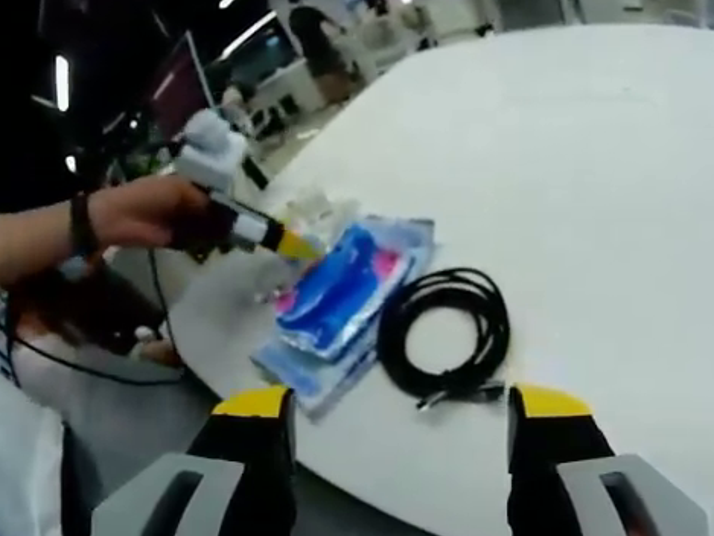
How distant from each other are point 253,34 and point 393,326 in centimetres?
515.2

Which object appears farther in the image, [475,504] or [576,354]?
[576,354]

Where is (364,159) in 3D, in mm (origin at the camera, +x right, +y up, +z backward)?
(11, 186, -531)

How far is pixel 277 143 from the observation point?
12.278 ft

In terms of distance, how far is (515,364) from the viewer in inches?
7.96

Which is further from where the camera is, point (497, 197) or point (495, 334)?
point (497, 197)

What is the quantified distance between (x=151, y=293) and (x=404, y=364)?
189.1cm

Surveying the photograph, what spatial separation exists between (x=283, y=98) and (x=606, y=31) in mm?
4207

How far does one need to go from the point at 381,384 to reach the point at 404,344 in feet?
0.123

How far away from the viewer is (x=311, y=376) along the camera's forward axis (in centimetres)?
27.2

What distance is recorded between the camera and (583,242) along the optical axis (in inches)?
9.01

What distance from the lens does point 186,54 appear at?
1.514 feet

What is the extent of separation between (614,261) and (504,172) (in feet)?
0.579

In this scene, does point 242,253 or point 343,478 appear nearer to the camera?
point 343,478

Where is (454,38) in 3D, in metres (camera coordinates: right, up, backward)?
(1.404, 3.476, -3.832)

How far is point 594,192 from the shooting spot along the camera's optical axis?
251 millimetres

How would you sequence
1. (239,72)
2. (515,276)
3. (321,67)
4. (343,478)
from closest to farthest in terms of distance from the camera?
1. (343,478)
2. (515,276)
3. (321,67)
4. (239,72)

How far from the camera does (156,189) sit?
26.6 centimetres

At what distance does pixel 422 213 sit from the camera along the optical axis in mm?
360

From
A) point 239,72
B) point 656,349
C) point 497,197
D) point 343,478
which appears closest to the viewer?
point 656,349

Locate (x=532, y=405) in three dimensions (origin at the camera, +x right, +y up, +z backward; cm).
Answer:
(5.2, -4.4, -8.2)

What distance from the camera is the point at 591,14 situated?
1.543 m

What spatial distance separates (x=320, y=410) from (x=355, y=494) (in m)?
0.082
